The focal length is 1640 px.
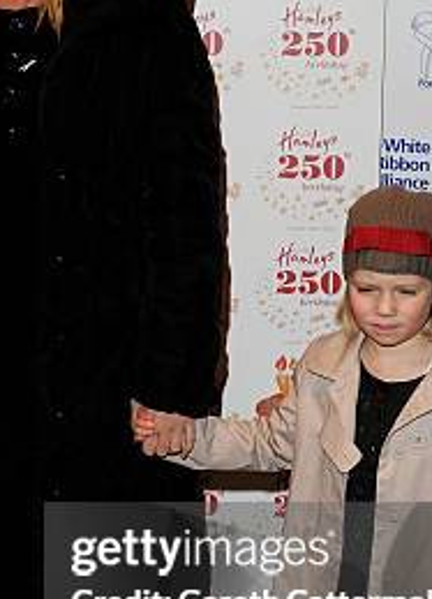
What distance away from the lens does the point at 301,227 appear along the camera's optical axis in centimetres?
366

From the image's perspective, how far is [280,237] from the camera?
144 inches

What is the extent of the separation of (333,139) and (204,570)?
978mm

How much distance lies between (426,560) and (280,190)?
111 centimetres

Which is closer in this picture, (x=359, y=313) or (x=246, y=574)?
(x=359, y=313)

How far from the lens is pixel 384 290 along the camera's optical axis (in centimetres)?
273

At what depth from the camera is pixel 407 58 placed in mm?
3641

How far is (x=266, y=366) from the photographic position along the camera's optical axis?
3.72 metres

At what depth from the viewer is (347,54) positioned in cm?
359

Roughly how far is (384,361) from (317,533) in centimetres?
32

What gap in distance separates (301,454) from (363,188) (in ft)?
3.12

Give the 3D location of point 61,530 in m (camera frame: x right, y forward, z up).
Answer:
(-0.28, 2.97, -0.42)

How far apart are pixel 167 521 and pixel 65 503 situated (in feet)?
0.83

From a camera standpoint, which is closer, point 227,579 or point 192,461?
point 192,461

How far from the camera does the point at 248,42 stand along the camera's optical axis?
358cm

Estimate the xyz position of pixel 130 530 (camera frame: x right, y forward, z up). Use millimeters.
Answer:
(-160, 3067, -433)

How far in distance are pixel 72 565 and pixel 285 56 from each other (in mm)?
1234

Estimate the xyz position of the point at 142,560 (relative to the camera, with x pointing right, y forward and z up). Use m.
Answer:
(-0.14, 3.17, -0.50)

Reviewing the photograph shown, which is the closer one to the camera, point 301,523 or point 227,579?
point 301,523

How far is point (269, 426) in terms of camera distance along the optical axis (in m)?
2.95

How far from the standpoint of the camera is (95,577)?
10.1 feet
